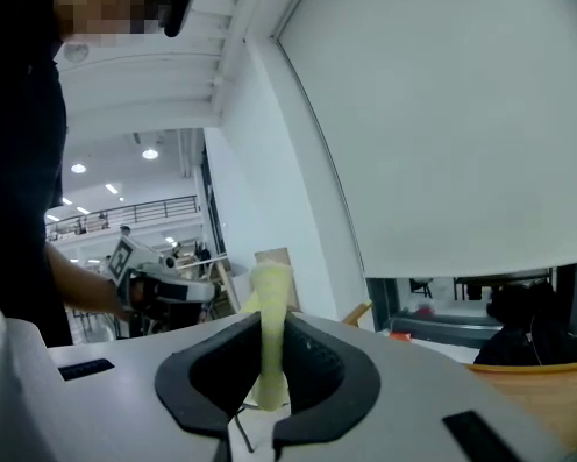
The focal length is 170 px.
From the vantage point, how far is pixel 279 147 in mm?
896

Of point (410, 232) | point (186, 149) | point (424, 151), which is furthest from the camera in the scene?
point (186, 149)

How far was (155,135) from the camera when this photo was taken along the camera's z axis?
13.166ft

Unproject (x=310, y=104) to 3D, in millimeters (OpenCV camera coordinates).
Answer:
(140, -744, 908)

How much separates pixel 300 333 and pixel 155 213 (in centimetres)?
777.6

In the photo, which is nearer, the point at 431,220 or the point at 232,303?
the point at 431,220

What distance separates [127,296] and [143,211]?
7.68 m

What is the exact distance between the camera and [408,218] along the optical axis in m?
0.62

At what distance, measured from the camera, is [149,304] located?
197 millimetres

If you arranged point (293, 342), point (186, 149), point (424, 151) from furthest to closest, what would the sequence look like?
point (186, 149) → point (424, 151) → point (293, 342)

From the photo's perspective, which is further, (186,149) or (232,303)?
(186,149)

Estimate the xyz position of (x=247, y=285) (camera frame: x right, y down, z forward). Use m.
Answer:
(-0.419, 0.568, 1.744)

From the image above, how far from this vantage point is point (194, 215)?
21.234 ft

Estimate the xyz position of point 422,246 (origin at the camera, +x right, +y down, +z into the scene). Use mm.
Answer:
(502, 57, 584)

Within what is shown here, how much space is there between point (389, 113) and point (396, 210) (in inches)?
15.09

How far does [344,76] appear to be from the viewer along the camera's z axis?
0.67 metres

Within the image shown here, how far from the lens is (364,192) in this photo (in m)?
0.77

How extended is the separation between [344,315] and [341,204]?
539 millimetres

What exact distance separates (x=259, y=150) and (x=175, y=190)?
6719mm

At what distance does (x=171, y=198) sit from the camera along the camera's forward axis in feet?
19.93

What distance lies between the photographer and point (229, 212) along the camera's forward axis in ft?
6.97

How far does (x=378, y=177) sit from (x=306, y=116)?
1.717ft

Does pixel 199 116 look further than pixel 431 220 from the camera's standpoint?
Yes
